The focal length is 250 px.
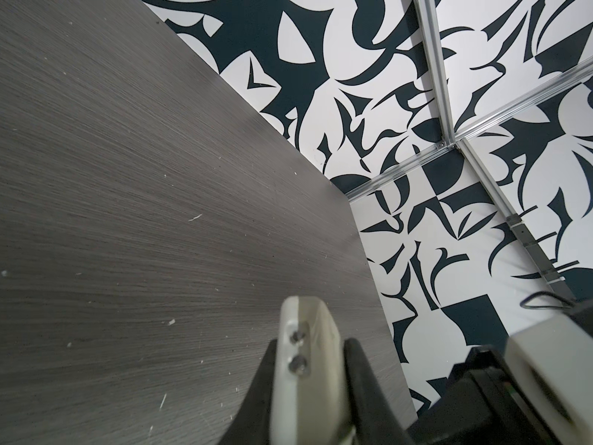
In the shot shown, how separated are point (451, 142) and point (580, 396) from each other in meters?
0.94

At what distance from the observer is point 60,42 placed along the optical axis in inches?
10.25

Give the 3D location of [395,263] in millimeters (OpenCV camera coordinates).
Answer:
(355, 135, 866)

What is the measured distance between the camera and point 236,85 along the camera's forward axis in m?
0.57

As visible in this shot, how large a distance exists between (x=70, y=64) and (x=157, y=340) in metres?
0.27

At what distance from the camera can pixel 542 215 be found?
0.66m

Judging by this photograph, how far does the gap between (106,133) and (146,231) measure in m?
0.10

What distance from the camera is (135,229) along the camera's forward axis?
0.25 meters

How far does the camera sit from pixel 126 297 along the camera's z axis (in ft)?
0.73

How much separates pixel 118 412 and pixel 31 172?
0.18m

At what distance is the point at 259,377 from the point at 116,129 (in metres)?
0.30

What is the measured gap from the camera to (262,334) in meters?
0.33

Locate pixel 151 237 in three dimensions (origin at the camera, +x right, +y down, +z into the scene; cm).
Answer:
(-14.4, 1.3, 26.1)

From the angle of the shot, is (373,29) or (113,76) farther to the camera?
(373,29)

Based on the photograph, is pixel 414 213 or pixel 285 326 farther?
pixel 414 213

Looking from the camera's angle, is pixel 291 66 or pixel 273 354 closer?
pixel 273 354

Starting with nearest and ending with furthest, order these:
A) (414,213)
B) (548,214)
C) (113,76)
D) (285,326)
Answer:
1. (285,326)
2. (113,76)
3. (548,214)
4. (414,213)

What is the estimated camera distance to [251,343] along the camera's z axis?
31.2 centimetres

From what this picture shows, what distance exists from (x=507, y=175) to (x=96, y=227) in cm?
99.3

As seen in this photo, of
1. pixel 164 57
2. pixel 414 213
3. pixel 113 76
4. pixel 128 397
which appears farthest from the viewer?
pixel 414 213

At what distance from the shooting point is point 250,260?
368 mm

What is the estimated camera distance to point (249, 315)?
0.33 metres

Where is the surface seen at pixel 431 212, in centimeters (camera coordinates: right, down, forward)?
(47.6, -3.4, 84.1)
